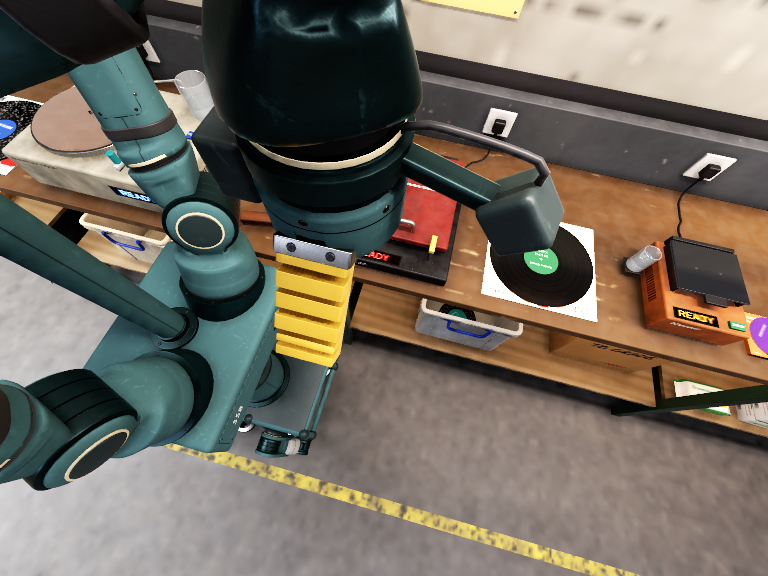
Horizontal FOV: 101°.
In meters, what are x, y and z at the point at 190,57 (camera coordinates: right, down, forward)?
(-0.667, -0.794, 1.097)

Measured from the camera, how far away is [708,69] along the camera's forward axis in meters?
0.820

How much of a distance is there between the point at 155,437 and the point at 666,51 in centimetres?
139.0

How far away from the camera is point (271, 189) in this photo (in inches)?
4.65

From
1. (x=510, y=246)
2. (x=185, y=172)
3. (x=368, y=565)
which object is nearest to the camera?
(x=510, y=246)

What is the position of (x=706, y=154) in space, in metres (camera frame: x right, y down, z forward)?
(0.960, -0.397, 0.947)

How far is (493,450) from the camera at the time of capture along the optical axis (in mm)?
1486

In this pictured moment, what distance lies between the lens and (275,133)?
0.090 metres

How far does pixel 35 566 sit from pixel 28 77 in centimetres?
205.9

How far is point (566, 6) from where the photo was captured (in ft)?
2.567

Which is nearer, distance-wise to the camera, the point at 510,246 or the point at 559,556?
the point at 510,246

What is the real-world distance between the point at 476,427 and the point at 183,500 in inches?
52.15

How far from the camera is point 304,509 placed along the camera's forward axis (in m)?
1.353

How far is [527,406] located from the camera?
1.579 m

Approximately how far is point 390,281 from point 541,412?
1.206m

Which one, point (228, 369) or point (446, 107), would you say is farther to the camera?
point (446, 107)

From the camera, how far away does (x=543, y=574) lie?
1.297m

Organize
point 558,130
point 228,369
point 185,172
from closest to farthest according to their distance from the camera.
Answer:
1. point 185,172
2. point 228,369
3. point 558,130

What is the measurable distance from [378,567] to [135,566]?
0.953 meters

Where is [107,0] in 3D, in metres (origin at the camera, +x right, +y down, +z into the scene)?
(-0.050, -0.052, 0.057)

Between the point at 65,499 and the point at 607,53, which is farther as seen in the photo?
the point at 65,499

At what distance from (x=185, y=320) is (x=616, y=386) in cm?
161.2

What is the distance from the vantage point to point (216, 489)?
1.368m
